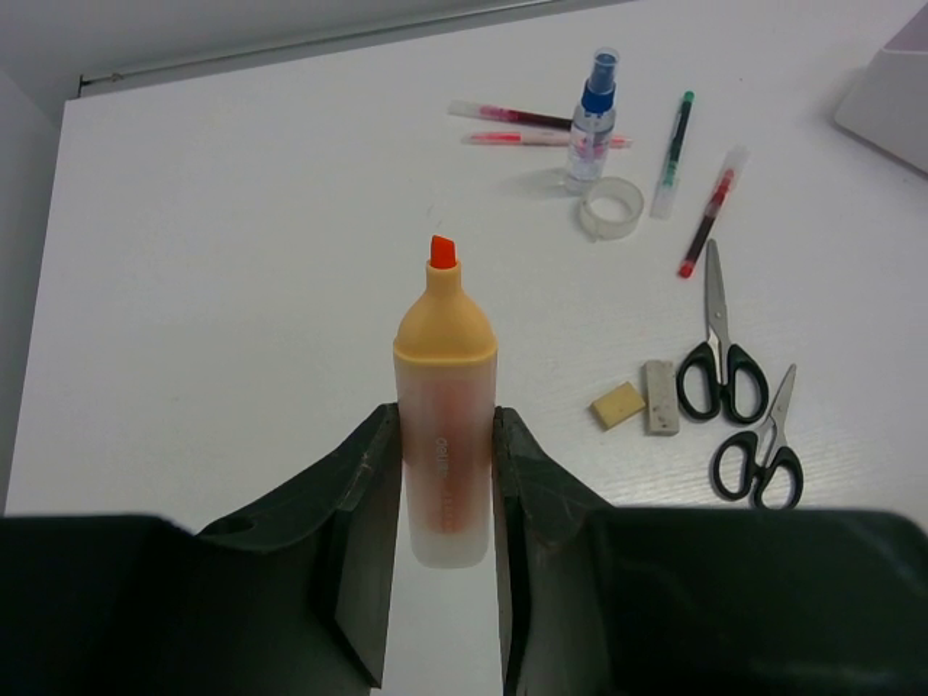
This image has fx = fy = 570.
The orange highlighter at pixel column 445, row 341 has a width of 23 mm.
The blue-capped bottle at pixel column 595, row 115 has a width of 30 mm.
A straight line from the blue-capped bottle at pixel column 595, row 115 to the orange highlighter at pixel column 445, row 341 would be 343 mm long.
